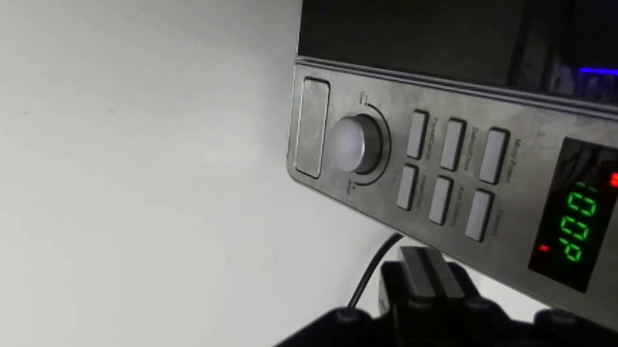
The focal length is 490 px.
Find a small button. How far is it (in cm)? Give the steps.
Location: (408, 174)
Edge pixels: (403, 208), (410, 165)
Size in pixels = √((410 − 403)² + (208 − 165)²) = 44 px
Real size ≈ 2.2 cm
Depth = focal length × real size / size in pixels = 490 × 2.2 / 44 = 24.5 cm
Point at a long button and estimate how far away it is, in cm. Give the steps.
Location: (495, 146)
Edge pixels: (487, 182), (499, 130)
Size in pixels = √((499 − 487)² + (182 − 130)²) = 53 px
Real size ≈ 2.2 cm
Depth = focal length × real size / size in pixels = 490 × 2.2 / 53 = 20.3 cm
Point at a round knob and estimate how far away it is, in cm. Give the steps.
Location: (354, 136)
Edge pixels: (355, 116), (355, 172)
Size in pixels = 172 − 116 = 56 px
Real size ≈ 2.9 cm
Depth = focal length × real size / size in pixels = 490 × 2.9 / 56 = 25.4 cm
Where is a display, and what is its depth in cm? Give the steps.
Location: (588, 178)
Edge pixels: (558, 281), (600, 145)
Size in pixels = √((600 − 558)² + (281 − 145)²) = 142 px
Real size ≈ 5.4 cm
Depth = focal length × real size / size in pixels = 490 × 5.4 / 142 = 18.6 cm
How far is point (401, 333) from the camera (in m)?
0.111
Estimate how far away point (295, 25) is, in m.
0.323
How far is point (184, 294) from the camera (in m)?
0.340
